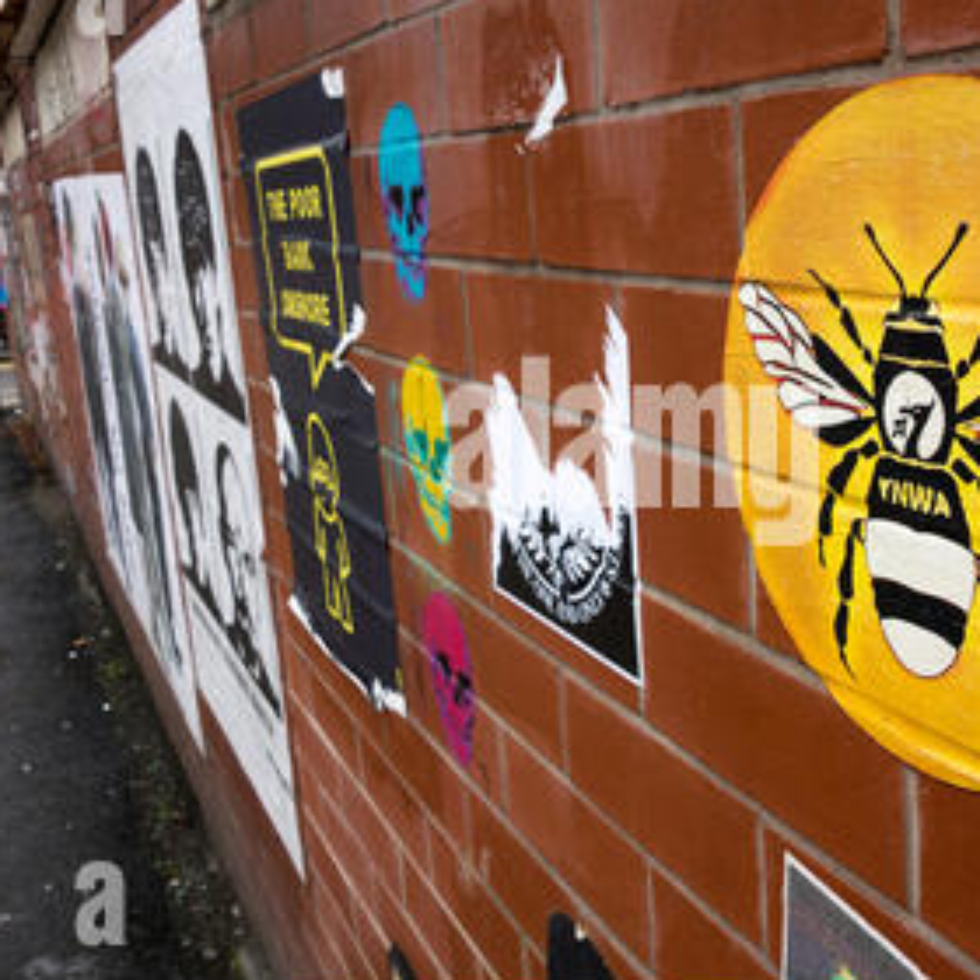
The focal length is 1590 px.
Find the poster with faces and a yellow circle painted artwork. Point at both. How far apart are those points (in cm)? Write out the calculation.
Poster with faces: pixel (208, 404), depth ≈ 226.7 cm
Yellow circle painted artwork: pixel (978, 435), depth ≈ 74.1 cm
Difference in the image plane ≈ 77.1 cm
Depth difference = 226.7 - 74.1 = 152.6 cm
Distance = √(difference in the image plane² + depth difference²) = √(77.1² + 152.6²) = 171.0 cm
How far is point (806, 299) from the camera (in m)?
0.830
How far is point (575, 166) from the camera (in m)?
1.030
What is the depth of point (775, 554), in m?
0.895
